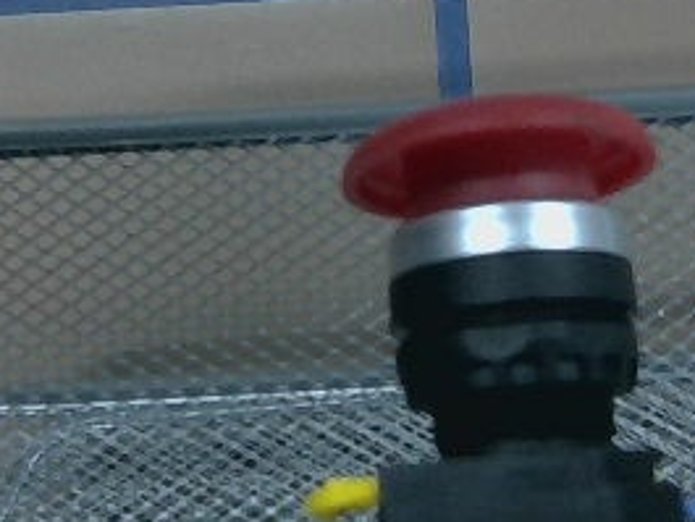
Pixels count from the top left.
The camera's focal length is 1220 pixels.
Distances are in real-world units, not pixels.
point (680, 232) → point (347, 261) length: 99 mm
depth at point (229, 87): 368 mm
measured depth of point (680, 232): 355 mm
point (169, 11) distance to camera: 370 mm
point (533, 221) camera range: 144 mm
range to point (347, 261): 364 mm
